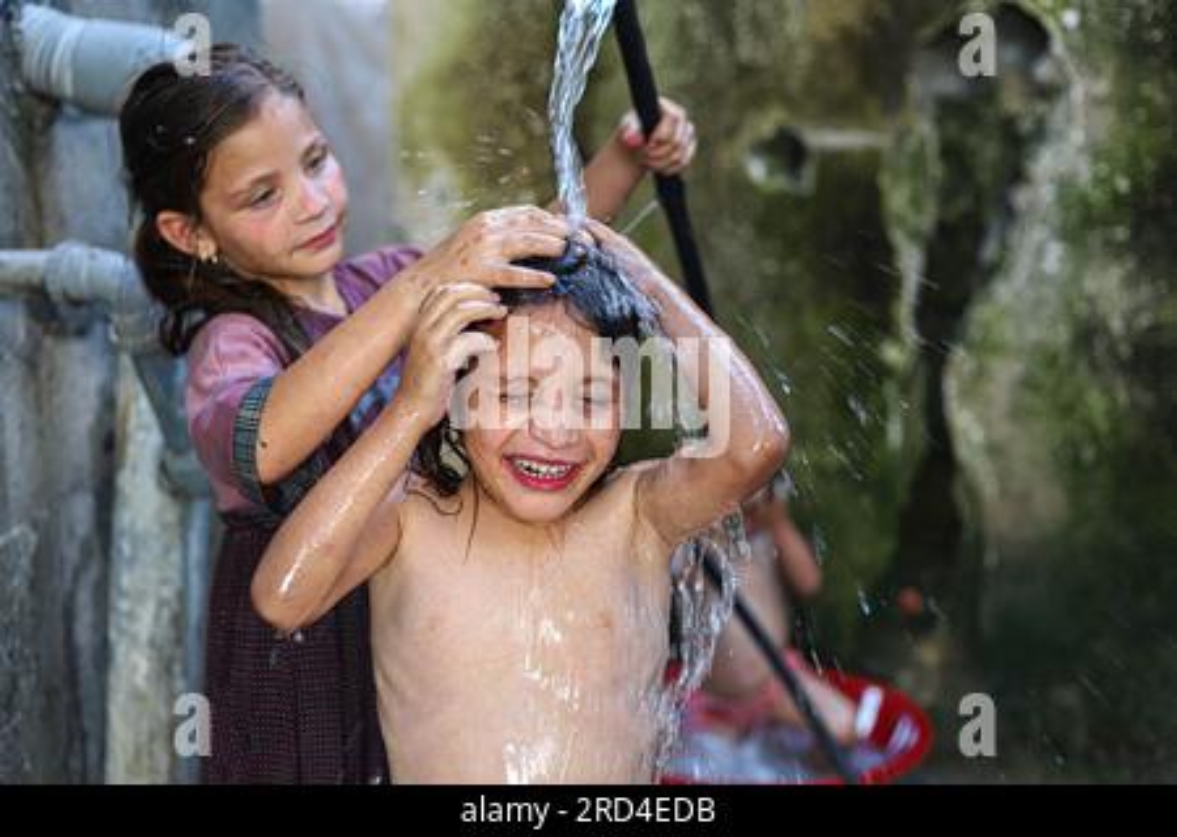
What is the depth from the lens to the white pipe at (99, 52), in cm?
303.5
